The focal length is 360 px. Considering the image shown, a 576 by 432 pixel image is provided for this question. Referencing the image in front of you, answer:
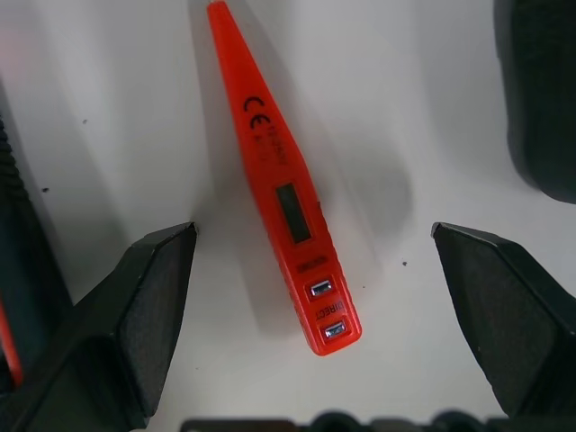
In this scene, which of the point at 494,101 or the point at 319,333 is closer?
the point at 319,333

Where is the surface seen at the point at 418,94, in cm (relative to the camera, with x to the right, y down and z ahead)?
(4.3, -4.0, 11.7)

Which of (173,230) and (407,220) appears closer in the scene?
(173,230)

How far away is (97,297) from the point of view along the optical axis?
0.207 ft

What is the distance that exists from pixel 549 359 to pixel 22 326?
11.2 cm

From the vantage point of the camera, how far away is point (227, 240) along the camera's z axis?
0.341 ft

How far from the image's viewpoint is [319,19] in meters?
0.106

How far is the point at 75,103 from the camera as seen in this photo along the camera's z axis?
92 mm

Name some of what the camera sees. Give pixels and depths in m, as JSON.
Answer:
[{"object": "slim orange tester pen", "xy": [286, 204], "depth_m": 0.098}]

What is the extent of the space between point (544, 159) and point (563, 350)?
0.078 m

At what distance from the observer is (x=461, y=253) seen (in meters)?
0.089

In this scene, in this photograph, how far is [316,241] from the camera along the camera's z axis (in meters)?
0.100

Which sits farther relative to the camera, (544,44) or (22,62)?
(544,44)

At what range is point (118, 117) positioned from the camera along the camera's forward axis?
0.095 m

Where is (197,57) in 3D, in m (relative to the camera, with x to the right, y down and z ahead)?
(-0.025, -0.044, 0.097)

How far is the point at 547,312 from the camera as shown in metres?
0.061

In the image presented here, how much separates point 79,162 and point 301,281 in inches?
2.66
